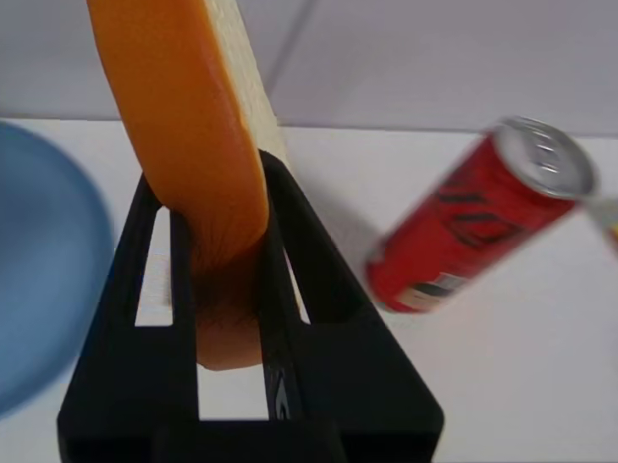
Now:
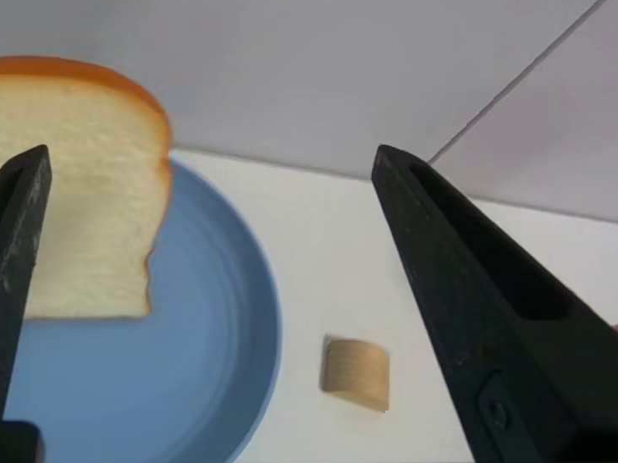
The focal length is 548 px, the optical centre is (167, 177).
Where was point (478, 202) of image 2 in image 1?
[315, 129]
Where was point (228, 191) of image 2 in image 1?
[80, 149]
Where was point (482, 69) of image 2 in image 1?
[268, 10]
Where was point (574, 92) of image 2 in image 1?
[353, 19]
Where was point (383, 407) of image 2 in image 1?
hidden
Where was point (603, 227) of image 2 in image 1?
[428, 135]
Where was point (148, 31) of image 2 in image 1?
out of view
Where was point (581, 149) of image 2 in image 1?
[381, 69]
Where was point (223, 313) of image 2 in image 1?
[72, 251]
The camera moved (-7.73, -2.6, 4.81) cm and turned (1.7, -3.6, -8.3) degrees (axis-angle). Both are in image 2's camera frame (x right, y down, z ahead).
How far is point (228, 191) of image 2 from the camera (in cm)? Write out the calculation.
Same point in image 1: (80, 149)
Lens distortion: small
With the camera's turn undone = (80, 149) rotated by (-1.7, 3.6, 8.3) degrees = (119, 156)
Parallax in x = 119 - 228 = -109 px
Pixels from centre = 119 - 167 = -48 px
Depth = (focal length × move right - pixels from centre × move ahead) / parallax = (548 × (-7.73) - (-48) × 4.81) / (-109) = (-4236.04 - (-230.88)) / (-109) = -4005.16 / (-109) = 36.7 cm
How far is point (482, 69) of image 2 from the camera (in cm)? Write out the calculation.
Same point in image 1: (268, 10)
Lens distortion: small
With the camera's turn undone = (268, 10) rotated by (-1.7, 3.6, 8.3) degrees = (325, 44)
Parallax in x = 325 - 482 = -157 px
Pixels from centre = 325 - 167 = 158 px
Depth = (focal length × move right - pixels from centre × move ahead) / parallax = (548 × (-7.73) - 158 × 4.81) / (-157) = (-4236.04 - 759.98) / (-157) = -4996.02 / (-157) = 31.8 cm
